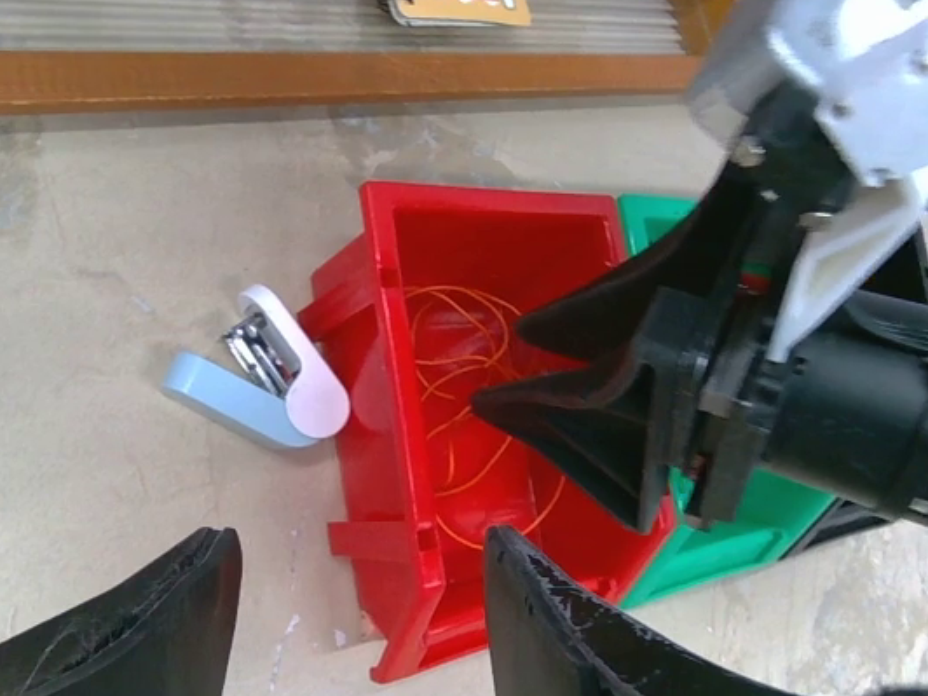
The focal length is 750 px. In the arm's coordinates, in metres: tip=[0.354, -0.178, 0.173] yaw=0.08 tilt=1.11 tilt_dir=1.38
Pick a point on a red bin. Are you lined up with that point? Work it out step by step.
Red bin: at (518, 245)
Going straight down, the gripper lands at: (180, 561)
Error right in the image ≈ 0.125 m
Error up in the image ≈ 0.135 m
Image right, in the arm's axes = (cos(yaw), sin(yaw)) = (cos(0.08), sin(0.08)) = (0.997, 0.080)
Image up, in the arm's axes = (-sin(yaw), cos(yaw)) = (-0.080, 0.997)
Move = error right * image right + error up * image up = 0.125 * (0.997, 0.080) + 0.135 * (-0.080, 0.997) = (0.114, 0.145) m
Goal = tip + move = (0.354, -0.178) + (0.114, 0.145) = (0.468, -0.033) m
Length of the move = sqrt(0.114^2 + 0.145^2) = 0.184 m
Lined up (within 0.02 m)? 0.184 >= 0.02, so no
